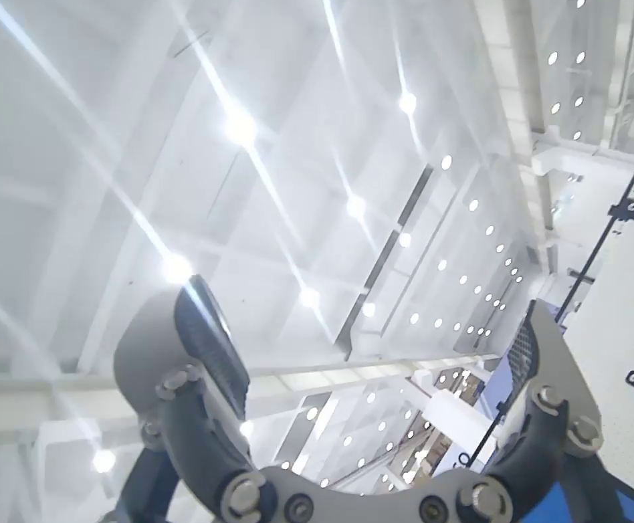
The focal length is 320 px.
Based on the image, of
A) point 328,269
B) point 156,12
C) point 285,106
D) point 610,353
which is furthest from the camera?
point 328,269

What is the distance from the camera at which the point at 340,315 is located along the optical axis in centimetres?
1013.5

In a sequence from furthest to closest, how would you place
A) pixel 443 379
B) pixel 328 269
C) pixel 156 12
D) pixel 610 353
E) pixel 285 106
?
1. pixel 443 379
2. pixel 328 269
3. pixel 285 106
4. pixel 156 12
5. pixel 610 353

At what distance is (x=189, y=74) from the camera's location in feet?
18.790

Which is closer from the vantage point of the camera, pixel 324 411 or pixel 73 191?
pixel 73 191

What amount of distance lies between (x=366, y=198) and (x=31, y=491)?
866.6 cm

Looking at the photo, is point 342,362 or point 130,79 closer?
point 130,79

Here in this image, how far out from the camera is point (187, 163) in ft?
20.570

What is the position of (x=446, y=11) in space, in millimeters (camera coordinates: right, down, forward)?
(2985, -5920, 7333)

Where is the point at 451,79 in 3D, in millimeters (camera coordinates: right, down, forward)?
(3485, -4813, 8228)

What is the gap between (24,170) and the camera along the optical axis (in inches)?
196.98

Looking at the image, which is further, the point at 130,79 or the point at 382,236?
the point at 382,236

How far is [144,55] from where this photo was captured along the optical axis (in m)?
5.258

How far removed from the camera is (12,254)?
17.170 feet

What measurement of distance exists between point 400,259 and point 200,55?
7.548 m

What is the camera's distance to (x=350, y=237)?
9113 mm

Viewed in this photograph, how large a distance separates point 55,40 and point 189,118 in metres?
1.922

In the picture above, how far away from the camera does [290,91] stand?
6.629 m

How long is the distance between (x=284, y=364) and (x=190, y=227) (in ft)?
15.961

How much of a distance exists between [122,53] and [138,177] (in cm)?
181.7

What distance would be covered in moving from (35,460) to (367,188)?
27.579 feet

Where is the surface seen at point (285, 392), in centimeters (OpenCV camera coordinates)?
(-85.0, 347.0, 841.5)

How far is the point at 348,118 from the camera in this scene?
7.532 metres
